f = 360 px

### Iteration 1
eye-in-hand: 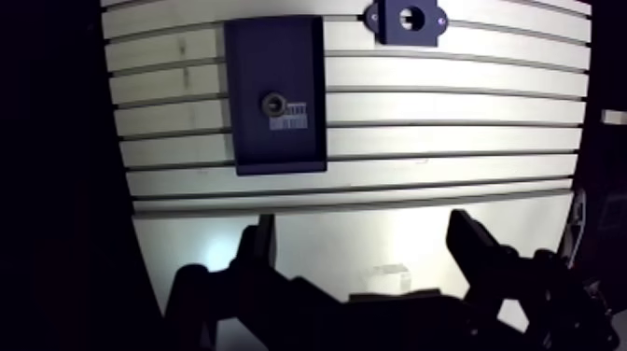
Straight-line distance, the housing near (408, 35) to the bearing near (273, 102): 20.2 cm.
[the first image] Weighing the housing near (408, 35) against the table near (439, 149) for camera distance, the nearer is the housing.

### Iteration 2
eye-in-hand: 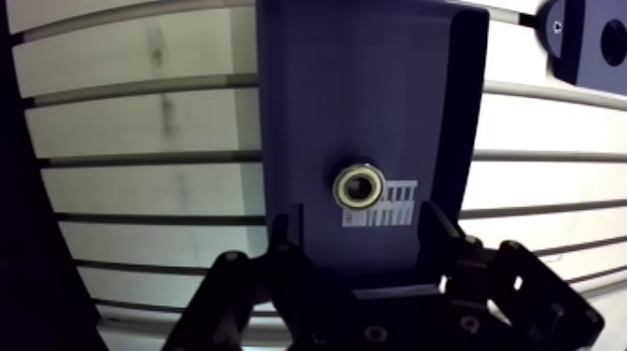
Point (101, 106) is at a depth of 21.2 cm.
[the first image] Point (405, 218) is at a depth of 54.9 cm.
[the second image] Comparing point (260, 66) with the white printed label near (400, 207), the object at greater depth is the white printed label near (400, 207).

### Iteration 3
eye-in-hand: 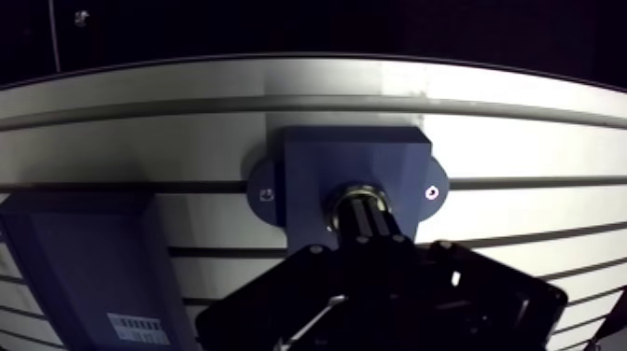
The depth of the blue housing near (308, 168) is 17.7 cm.
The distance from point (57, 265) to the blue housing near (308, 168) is 21.7 cm.

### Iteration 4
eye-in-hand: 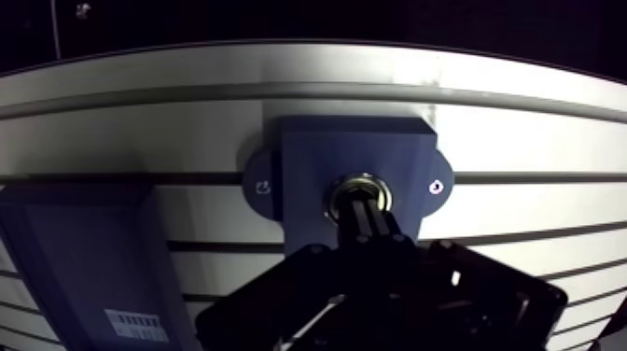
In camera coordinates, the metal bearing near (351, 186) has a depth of 17.3 cm.
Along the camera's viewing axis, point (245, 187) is 19.1 cm out.
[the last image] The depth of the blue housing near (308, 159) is 16.9 cm.
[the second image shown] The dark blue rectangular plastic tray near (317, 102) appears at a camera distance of 20.9 cm.

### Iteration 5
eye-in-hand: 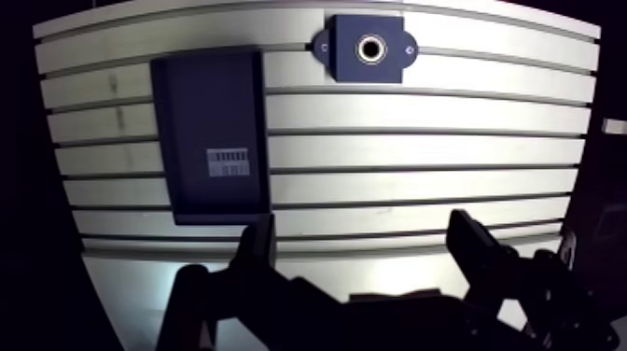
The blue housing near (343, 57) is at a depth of 36.1 cm.
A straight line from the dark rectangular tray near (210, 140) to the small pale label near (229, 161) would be 3.5 cm long.
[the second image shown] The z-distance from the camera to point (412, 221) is 24.8 cm.
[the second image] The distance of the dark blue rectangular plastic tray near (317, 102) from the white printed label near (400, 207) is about 9.5 cm.
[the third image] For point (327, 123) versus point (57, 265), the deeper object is point (57, 265).
